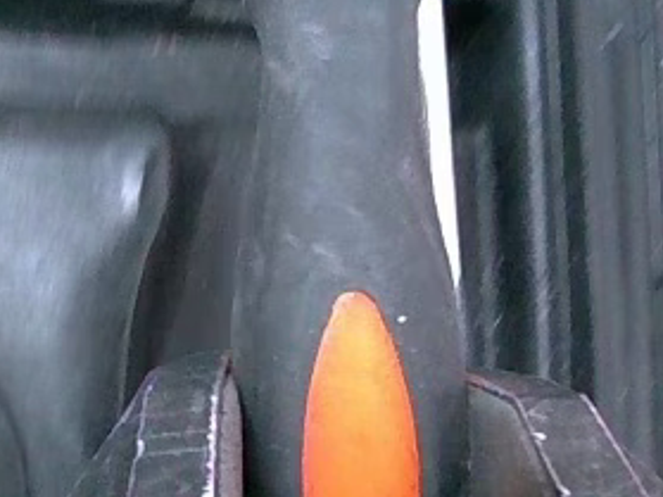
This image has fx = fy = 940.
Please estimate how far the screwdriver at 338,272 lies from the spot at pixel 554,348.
0.056 m

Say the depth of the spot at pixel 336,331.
0.080 m

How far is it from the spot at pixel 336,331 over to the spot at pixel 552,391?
0.020 m

